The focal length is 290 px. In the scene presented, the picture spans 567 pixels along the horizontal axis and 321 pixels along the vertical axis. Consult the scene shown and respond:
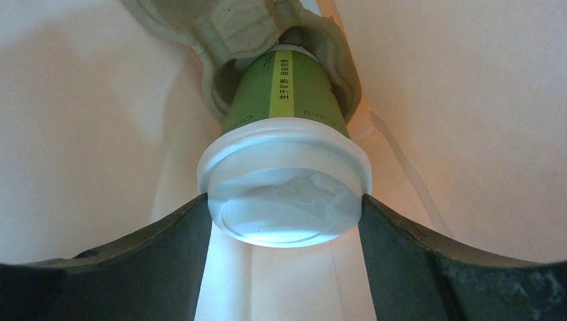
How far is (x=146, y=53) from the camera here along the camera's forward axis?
0.660 feet

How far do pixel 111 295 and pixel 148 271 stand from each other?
0.65 inches

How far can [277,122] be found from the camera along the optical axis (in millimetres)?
124

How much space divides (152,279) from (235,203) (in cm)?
5.3

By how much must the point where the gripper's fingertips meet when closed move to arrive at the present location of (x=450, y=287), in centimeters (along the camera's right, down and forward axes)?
(3.7, 0.9, -8.6)

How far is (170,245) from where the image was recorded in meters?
0.09

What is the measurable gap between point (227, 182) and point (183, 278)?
4.0 centimetres

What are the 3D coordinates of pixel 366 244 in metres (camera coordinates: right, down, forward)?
(0.036, 0.036, 0.129)

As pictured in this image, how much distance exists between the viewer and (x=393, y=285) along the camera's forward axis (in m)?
0.10

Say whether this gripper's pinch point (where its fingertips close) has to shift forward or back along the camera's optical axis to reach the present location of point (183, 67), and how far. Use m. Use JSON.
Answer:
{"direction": "forward", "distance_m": 0.075}

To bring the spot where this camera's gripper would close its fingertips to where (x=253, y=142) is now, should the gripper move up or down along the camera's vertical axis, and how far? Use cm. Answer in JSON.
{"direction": "up", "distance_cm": 2.8}

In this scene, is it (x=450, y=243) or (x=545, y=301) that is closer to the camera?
(x=545, y=301)

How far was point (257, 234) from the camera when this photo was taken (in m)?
0.14

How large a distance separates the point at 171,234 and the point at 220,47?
0.15m

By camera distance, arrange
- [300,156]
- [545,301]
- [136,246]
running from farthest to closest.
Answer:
[300,156]
[136,246]
[545,301]

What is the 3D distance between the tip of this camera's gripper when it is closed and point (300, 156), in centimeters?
3.6

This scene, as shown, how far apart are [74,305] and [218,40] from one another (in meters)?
0.18

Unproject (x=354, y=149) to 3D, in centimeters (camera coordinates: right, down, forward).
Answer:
(3.0, -0.6, 13.0)

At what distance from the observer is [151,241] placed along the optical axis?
0.278 feet

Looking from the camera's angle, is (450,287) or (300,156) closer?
(450,287)

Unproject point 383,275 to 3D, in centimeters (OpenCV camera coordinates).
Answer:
(3.6, 4.2, 10.8)

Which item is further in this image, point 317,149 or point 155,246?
point 317,149

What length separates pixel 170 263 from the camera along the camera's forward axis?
93mm

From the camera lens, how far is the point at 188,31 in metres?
0.20

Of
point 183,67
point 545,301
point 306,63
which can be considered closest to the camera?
point 545,301

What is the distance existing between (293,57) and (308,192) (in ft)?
0.35

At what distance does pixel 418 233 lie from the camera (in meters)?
0.09
